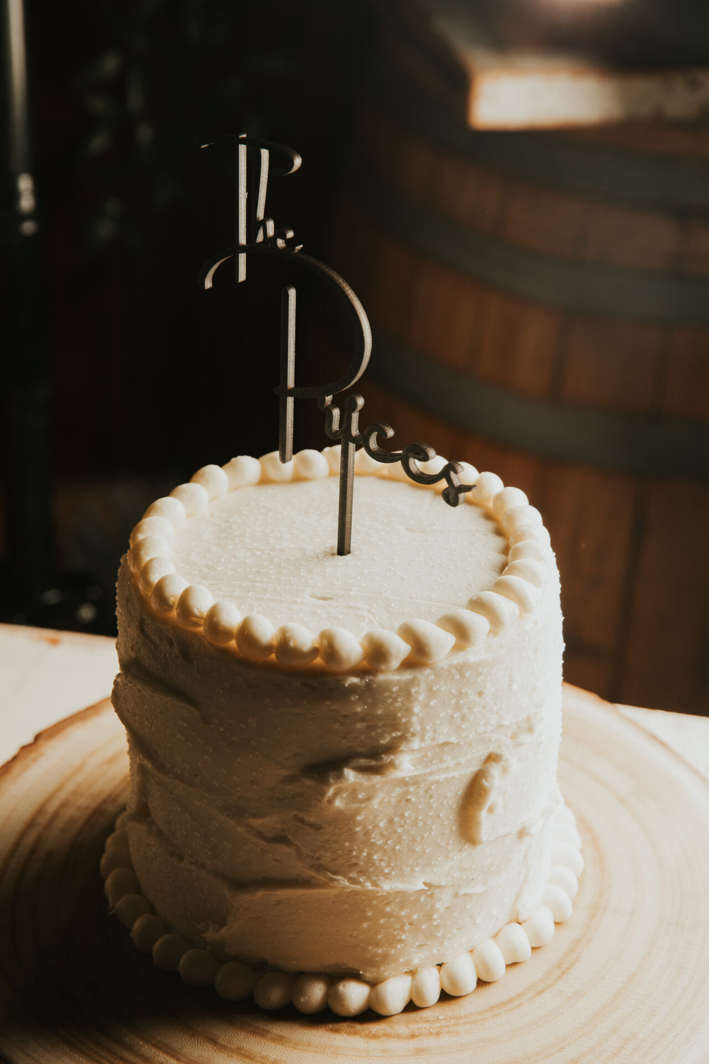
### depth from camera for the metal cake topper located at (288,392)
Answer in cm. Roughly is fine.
about 61 cm

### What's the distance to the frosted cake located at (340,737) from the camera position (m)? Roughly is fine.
about 0.55 m

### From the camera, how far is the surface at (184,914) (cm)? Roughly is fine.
about 60 cm

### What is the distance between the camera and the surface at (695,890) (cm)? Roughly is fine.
about 62 cm

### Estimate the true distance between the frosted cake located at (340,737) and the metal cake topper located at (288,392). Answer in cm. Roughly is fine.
about 13 cm

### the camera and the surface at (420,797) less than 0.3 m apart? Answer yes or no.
no

